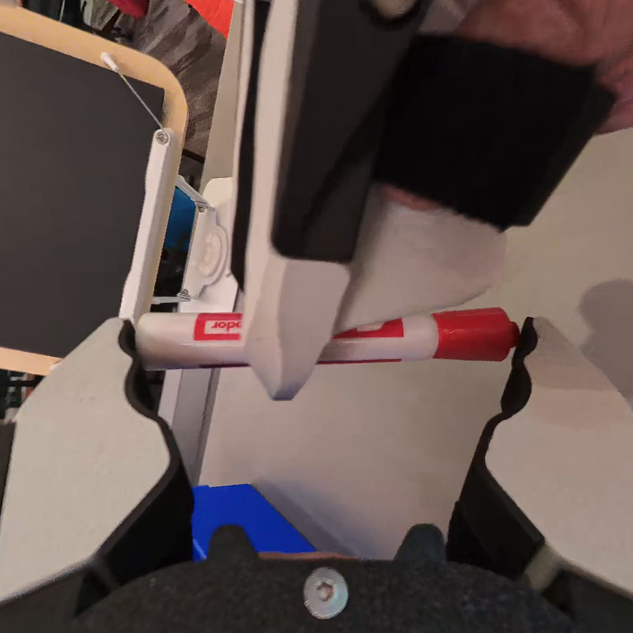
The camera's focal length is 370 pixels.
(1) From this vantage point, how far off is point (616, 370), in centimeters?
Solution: 19.4cm
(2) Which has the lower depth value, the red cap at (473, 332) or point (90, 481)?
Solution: point (90, 481)
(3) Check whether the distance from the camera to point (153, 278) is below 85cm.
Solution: yes
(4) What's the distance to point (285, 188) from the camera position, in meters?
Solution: 0.056m
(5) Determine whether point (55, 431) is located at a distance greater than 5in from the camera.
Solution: no
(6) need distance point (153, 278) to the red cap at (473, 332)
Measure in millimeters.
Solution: 377mm
